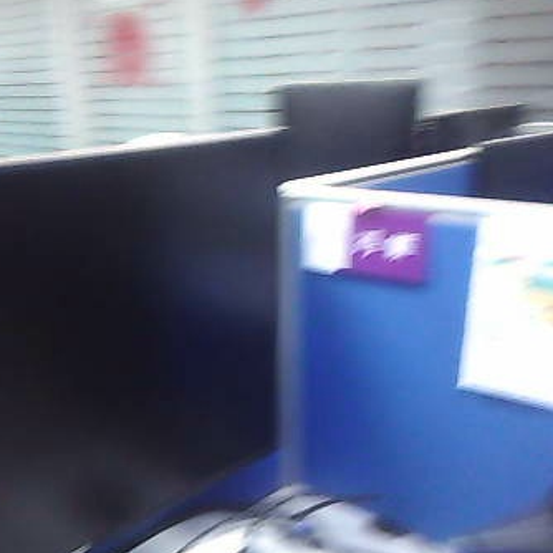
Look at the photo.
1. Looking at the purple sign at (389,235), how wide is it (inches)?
3.6
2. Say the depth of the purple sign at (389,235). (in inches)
34.6
